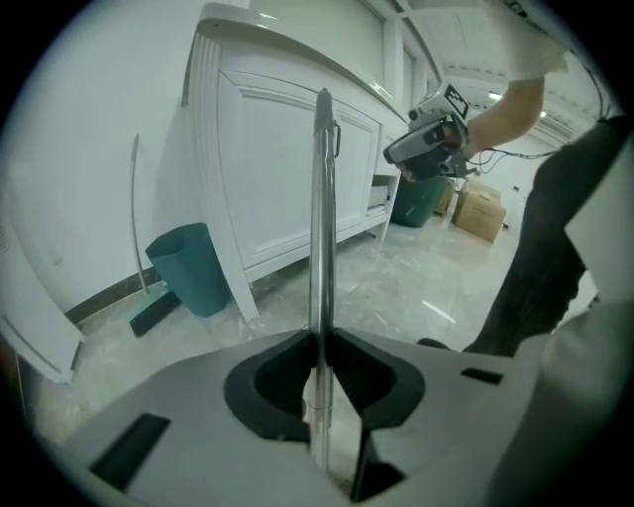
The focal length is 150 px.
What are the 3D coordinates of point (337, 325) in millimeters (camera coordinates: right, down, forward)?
(58, 243, 482)

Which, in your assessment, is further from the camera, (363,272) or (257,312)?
(363,272)

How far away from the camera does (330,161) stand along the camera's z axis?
11.7 cm

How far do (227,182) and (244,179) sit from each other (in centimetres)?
3.7

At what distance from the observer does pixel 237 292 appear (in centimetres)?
38.7

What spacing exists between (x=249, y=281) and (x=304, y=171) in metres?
0.345

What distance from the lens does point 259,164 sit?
285 millimetres

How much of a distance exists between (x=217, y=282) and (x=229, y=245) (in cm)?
20.8

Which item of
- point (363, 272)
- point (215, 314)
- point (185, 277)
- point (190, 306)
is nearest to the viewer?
point (185, 277)

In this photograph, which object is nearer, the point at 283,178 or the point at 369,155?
the point at 283,178

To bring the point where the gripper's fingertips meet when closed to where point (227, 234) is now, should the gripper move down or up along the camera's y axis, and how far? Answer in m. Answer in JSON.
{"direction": "up", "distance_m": 0.099}

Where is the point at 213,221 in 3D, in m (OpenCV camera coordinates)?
(-0.222, -0.069, 0.269)

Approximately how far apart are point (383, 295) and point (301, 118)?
67.7 cm

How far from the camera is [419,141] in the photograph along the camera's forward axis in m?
0.158

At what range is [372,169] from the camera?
0.577 m

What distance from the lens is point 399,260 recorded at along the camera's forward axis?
2.695 ft

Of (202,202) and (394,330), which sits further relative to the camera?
(394,330)

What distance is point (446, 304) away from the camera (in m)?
0.548

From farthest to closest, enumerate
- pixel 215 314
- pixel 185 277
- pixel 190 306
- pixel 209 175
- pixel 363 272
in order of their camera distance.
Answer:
pixel 363 272, pixel 215 314, pixel 190 306, pixel 185 277, pixel 209 175

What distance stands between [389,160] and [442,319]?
64.1 cm

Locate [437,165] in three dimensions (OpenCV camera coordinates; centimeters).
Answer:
(20.5, -15.6, 19.9)

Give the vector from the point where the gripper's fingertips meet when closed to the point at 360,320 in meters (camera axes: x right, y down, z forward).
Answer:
(0.134, 0.182, 0.389)

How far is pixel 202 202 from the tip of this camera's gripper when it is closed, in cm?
30.9

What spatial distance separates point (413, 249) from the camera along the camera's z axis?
949 millimetres

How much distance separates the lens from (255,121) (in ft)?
0.754

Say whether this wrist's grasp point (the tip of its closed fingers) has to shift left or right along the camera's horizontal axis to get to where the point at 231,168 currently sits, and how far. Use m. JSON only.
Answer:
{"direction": "left", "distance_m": 0.186}

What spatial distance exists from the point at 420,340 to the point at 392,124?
895 mm
